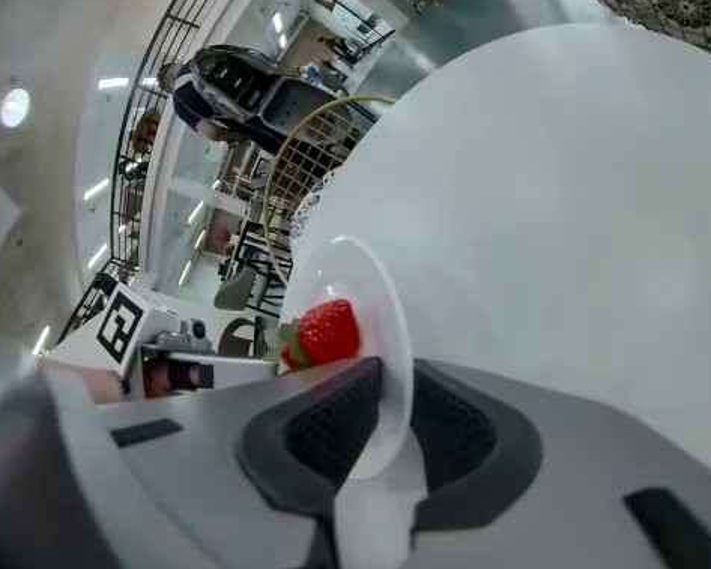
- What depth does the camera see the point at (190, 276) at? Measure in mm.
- Looking through the camera, the point at (190, 276) is about 5102 millimetres away.
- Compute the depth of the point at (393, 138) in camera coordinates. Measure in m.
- The point at (393, 138) is at a depth of 0.216 metres.
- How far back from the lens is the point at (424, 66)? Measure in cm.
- The distance from the camera to the point at (424, 66) is 156.8 centimetres.
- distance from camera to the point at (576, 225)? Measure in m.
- Looking through the camera, the point at (576, 225) is about 0.066 metres away.
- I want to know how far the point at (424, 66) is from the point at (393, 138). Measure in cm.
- Straight-line distance, the point at (424, 66) to the point at (393, 138): 246.7 centimetres.
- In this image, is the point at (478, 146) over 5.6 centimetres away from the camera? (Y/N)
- Y
